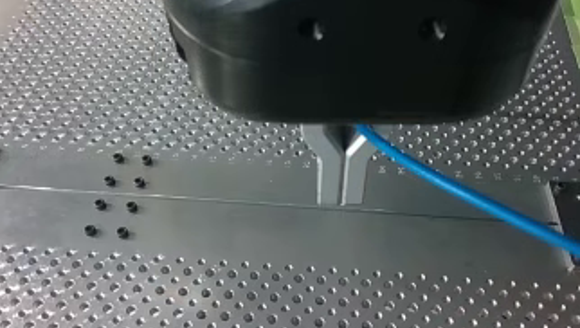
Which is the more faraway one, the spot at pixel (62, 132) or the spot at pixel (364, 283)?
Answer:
spot at pixel (62, 132)
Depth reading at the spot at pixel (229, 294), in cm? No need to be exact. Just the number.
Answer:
48
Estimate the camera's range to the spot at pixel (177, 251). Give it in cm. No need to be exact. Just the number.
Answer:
51
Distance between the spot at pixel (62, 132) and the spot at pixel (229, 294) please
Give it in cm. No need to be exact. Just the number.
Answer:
28
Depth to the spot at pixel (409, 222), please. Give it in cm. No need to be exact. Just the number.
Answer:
53
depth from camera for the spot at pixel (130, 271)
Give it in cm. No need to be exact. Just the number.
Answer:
49
